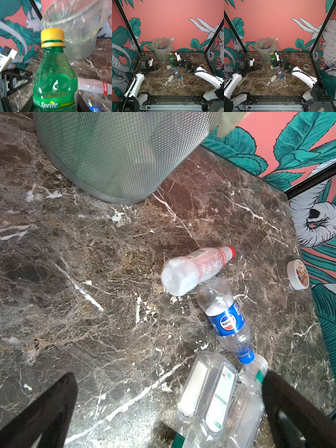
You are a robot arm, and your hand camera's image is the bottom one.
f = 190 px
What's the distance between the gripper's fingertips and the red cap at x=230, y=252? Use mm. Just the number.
357
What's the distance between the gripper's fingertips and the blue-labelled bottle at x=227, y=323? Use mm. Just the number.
256
